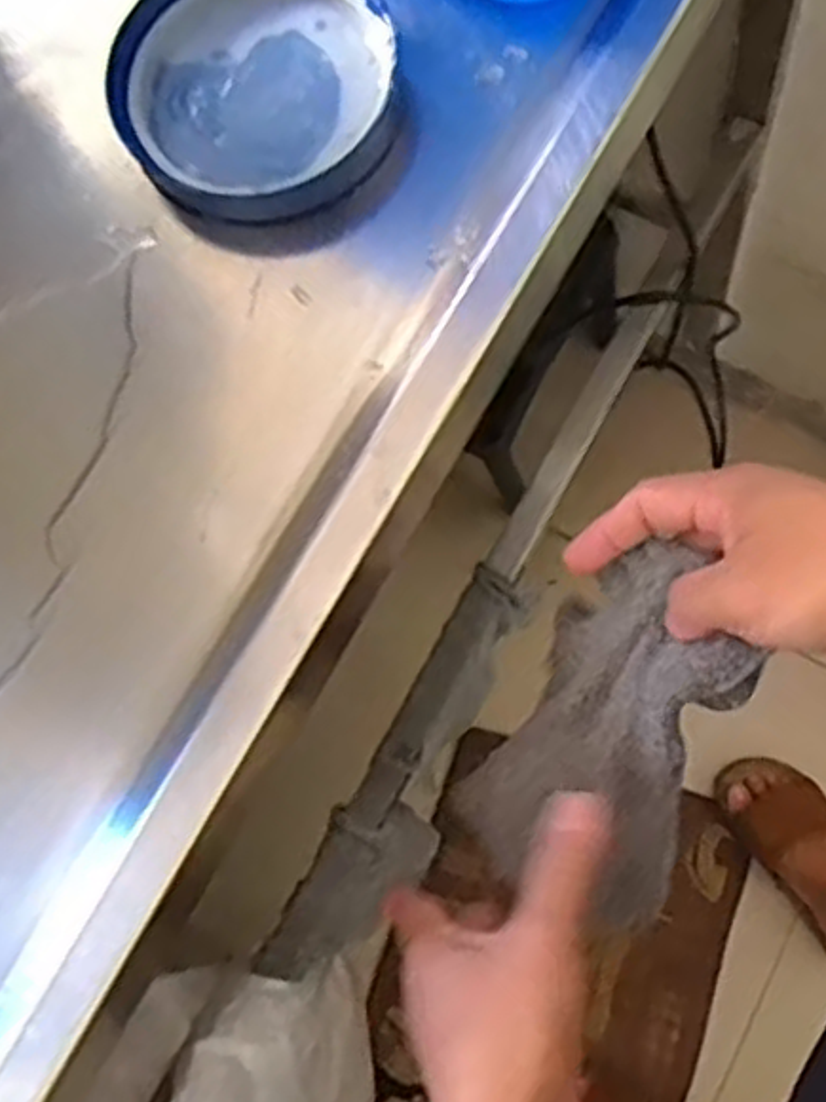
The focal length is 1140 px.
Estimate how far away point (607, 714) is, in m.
0.452
